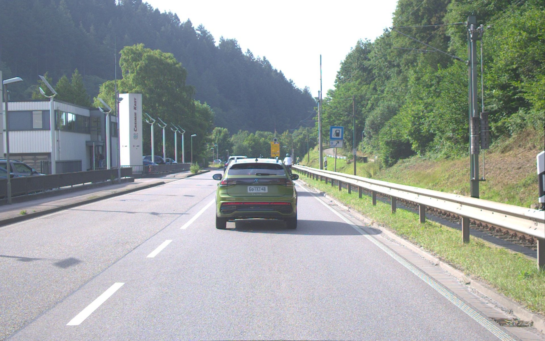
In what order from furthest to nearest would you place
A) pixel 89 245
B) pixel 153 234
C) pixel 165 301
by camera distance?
pixel 153 234 → pixel 89 245 → pixel 165 301

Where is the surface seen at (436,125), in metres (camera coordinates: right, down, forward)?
(13.08, -3.28, 76.84)

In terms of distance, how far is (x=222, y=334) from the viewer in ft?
27.2

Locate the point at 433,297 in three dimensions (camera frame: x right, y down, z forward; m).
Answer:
(1.77, 1.41, 10.59)

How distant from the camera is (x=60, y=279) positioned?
11897 millimetres

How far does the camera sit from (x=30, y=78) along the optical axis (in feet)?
95.9

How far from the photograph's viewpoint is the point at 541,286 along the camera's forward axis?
33.2ft

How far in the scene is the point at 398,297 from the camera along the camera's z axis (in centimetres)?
1070

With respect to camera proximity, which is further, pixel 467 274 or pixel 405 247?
pixel 405 247

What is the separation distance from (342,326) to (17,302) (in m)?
3.48

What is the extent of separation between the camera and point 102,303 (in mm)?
10033

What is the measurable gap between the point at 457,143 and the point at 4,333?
65.0 m

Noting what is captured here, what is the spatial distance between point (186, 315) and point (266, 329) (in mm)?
943

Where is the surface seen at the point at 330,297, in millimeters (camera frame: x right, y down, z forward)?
(651, 1406, 10611)

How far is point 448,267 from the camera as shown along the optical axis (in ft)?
43.8

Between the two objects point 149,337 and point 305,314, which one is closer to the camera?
point 149,337

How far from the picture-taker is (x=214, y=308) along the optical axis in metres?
9.77

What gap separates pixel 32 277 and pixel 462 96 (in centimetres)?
5233

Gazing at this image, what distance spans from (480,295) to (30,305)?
4.89 metres

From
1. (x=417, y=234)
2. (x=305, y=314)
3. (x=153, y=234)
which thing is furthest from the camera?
(x=153, y=234)

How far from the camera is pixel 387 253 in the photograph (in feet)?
50.4

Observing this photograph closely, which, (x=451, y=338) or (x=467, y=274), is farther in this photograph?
(x=467, y=274)

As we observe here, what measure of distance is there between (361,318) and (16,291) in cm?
398
